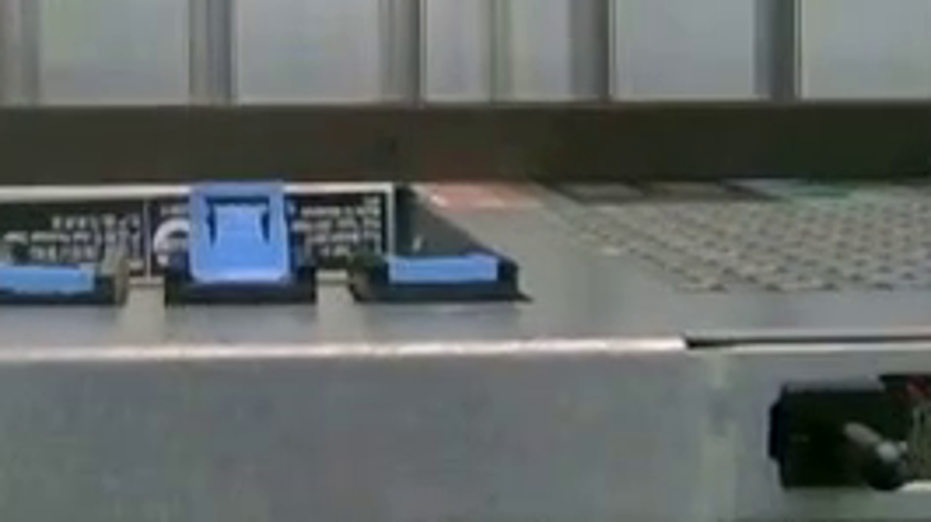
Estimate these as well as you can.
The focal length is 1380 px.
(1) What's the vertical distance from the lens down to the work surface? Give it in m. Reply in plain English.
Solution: The lens's height over the work surface is 0.286 meters.
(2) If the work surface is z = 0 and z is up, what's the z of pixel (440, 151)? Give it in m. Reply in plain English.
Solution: Measured up from the work surface, pixel (440, 151) is at 0.016 meters.
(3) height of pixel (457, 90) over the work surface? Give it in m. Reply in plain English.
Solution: Relative to the work surface, the height of pixel (457, 90) is 0.000 meters.
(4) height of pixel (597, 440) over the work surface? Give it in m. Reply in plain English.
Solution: Pixel (597, 440) is 0.170 meters above the work surface.
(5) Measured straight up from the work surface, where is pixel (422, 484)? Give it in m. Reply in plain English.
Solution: Measured up from the work surface, pixel (422, 484) is at 0.170 meters.
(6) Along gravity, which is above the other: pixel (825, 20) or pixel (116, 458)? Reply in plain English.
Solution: Of pixel (825, 20) and pixel (116, 458), pixel (116, 458) is higher.
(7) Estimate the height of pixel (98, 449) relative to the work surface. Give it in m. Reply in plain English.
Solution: Measured up from the work surface, pixel (98, 449) is at 0.170 meters.
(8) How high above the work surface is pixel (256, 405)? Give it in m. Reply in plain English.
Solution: Relative to the work surface, the height of pixel (256, 405) is 0.170 meters.
